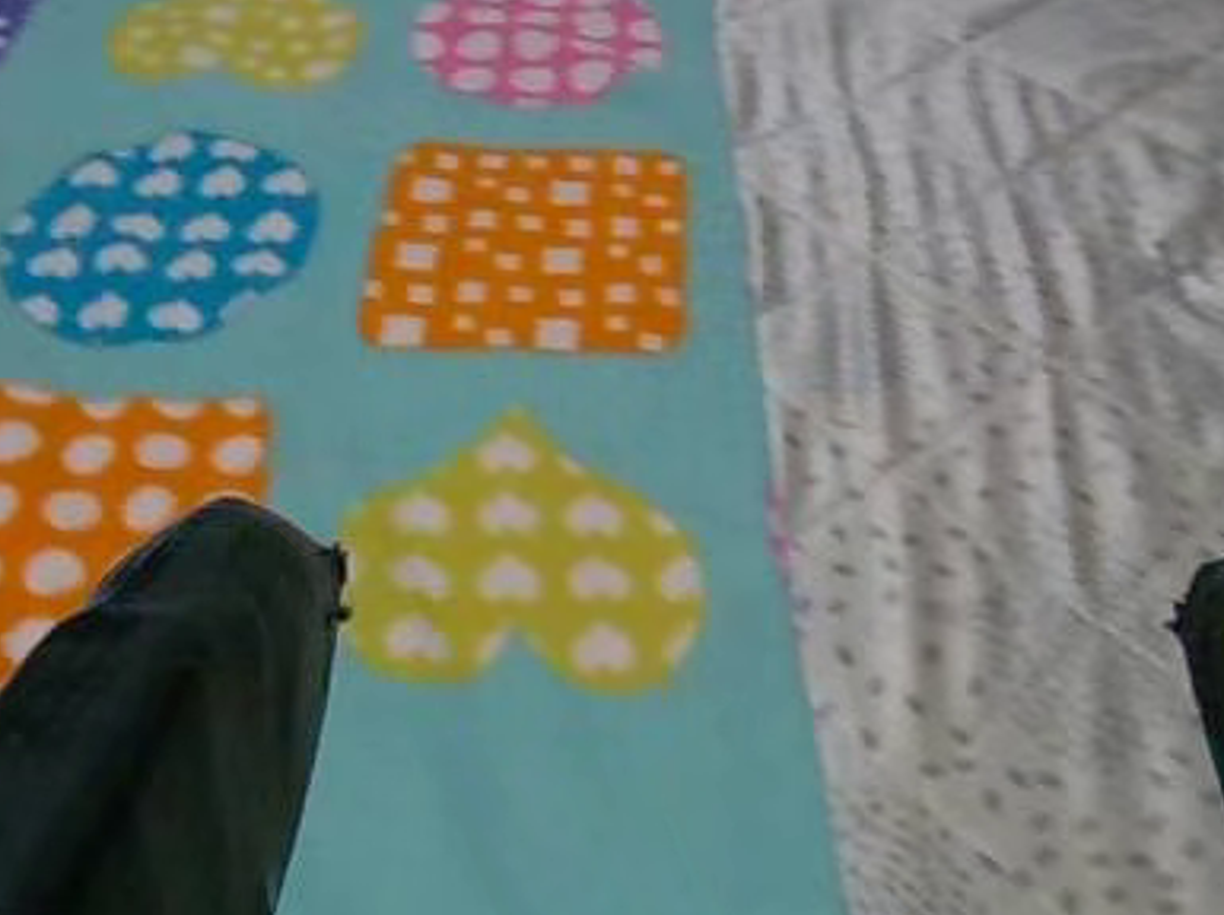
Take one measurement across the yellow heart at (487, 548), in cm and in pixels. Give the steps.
Real size ≈ 12.5 cm
Edge pixels: (343, 539), (699, 562)
Size in pixels = √((699 − 343)² + (562 − 539)²) = 357 px
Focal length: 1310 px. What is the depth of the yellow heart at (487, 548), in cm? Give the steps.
Distance from the camera = focal length × real size ÷ size in pixels = 1310 × 12.5 ÷ 357 = 45.9 cm
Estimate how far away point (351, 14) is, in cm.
68.1
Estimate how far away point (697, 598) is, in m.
0.450
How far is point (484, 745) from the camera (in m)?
0.407
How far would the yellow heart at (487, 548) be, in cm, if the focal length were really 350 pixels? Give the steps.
Distance from the camera = focal length × real size ÷ size in pixels = 350 × 12.5 ÷ 357 = 12.3 cm
